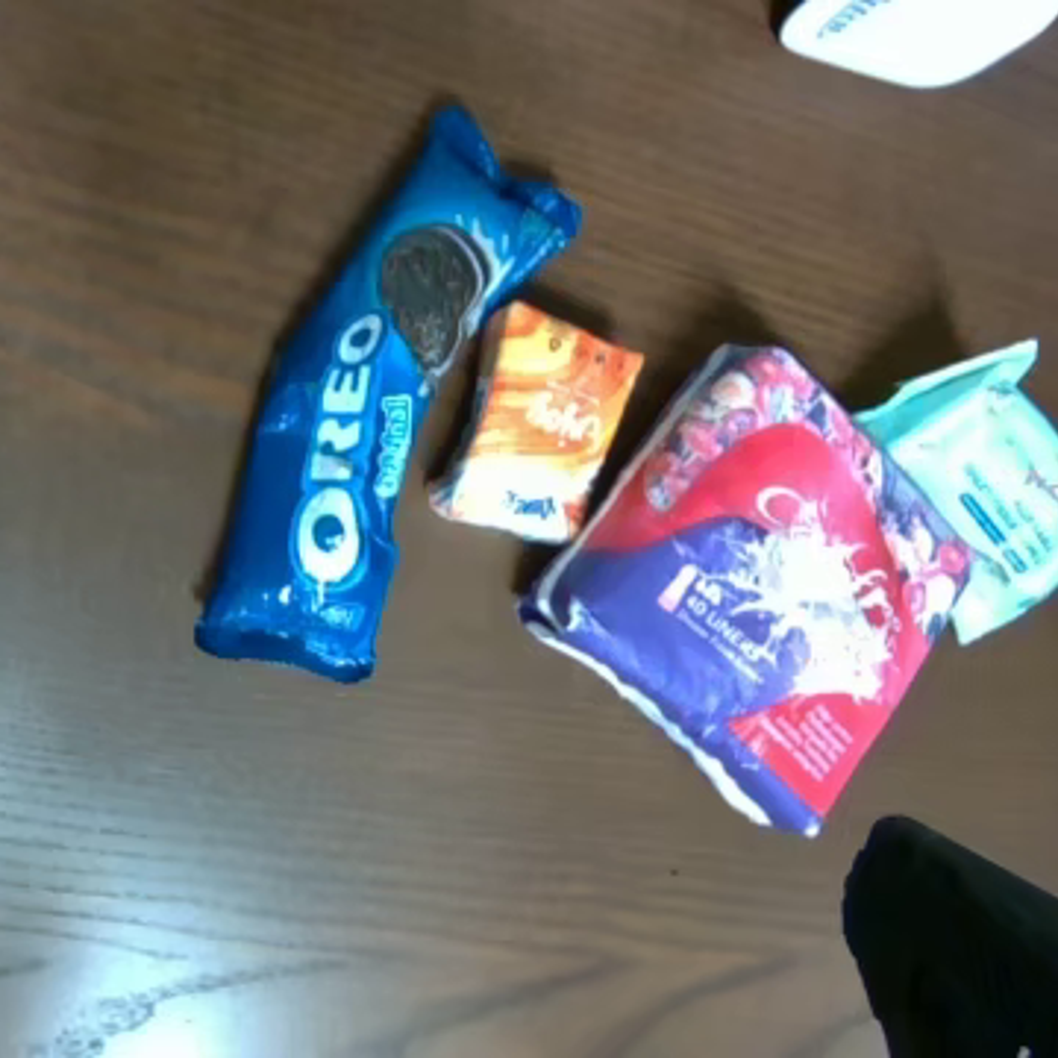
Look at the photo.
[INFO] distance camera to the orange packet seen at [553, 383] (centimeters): 32
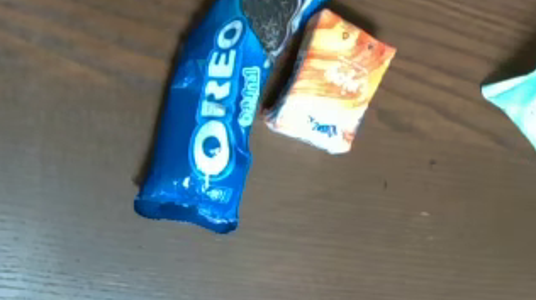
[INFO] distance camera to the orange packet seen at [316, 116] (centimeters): 32
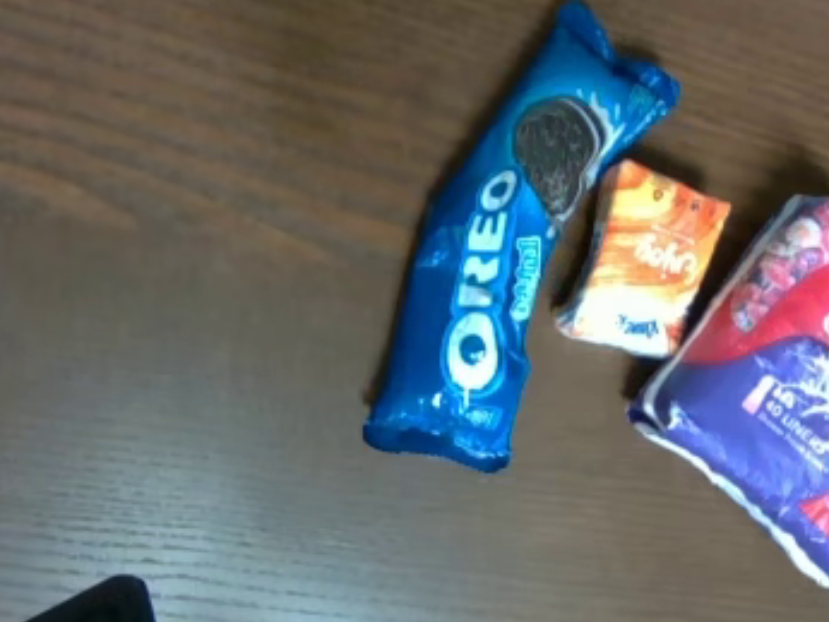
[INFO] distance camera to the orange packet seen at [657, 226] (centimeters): 32
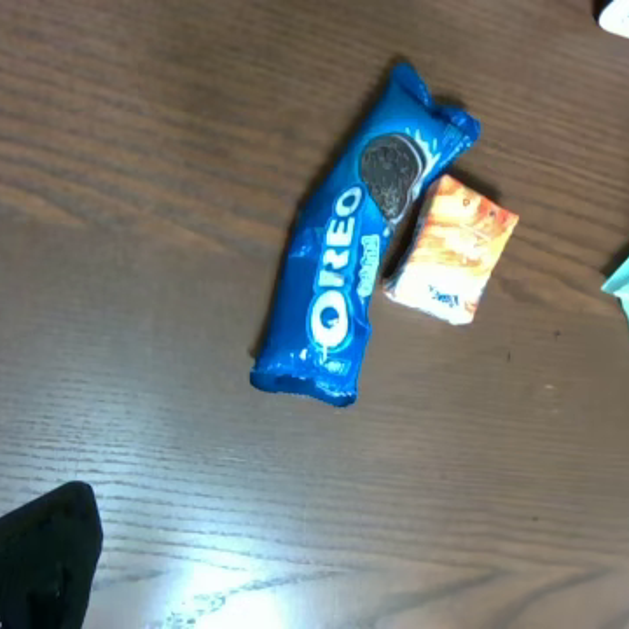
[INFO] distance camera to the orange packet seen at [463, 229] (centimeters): 32
